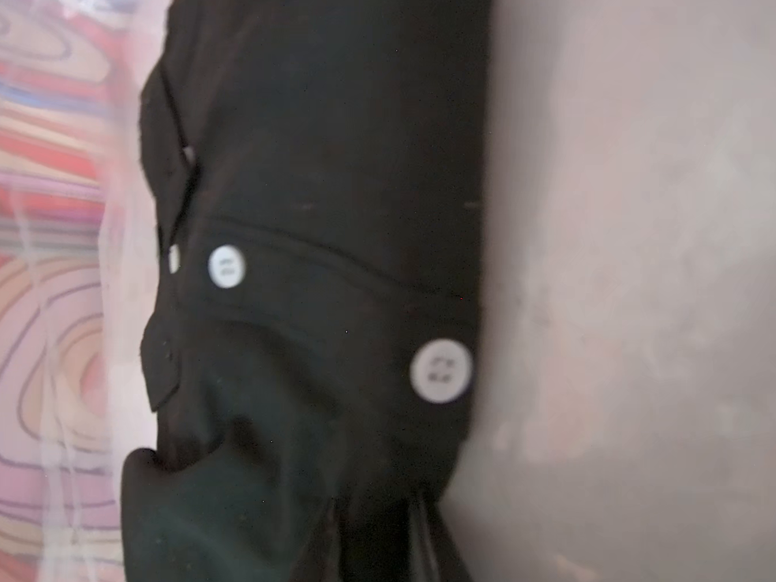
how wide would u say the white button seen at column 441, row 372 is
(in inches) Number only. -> 0.5
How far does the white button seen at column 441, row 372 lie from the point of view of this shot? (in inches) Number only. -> 3.2
